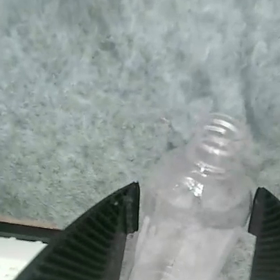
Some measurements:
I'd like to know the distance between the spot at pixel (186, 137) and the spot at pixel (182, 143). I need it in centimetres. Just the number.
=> 0.4
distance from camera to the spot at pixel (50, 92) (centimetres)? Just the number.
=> 13.8
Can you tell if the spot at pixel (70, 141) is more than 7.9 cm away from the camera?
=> yes
